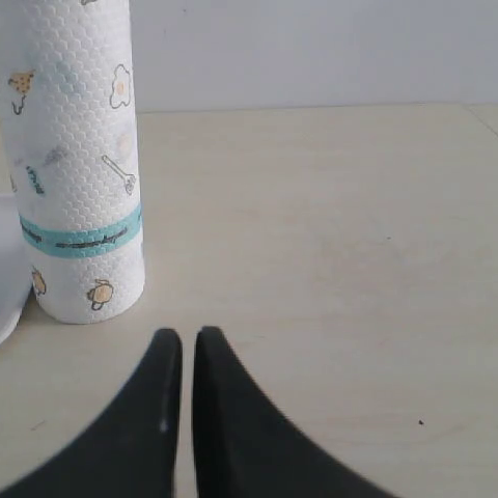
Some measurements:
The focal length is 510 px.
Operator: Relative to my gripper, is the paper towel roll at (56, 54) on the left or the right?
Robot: left
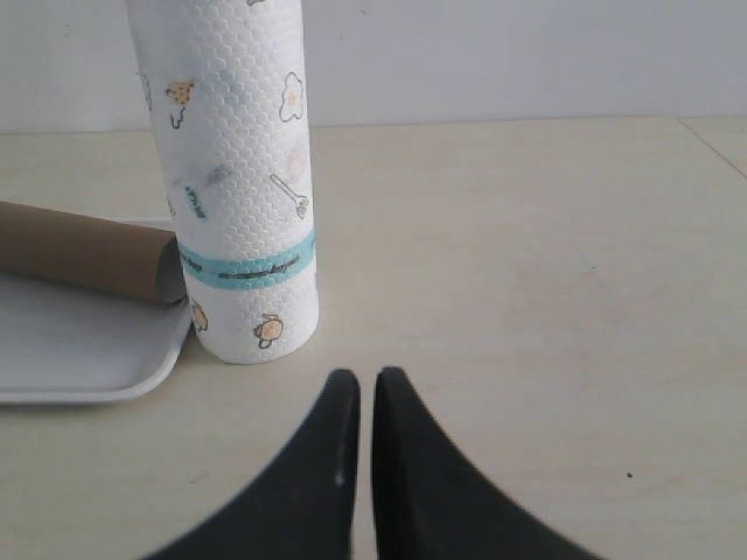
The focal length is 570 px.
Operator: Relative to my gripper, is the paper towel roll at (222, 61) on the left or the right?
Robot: left
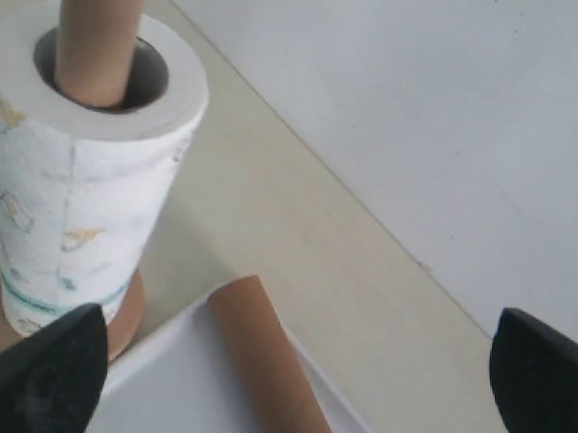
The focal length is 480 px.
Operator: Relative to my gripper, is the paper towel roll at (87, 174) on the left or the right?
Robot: left
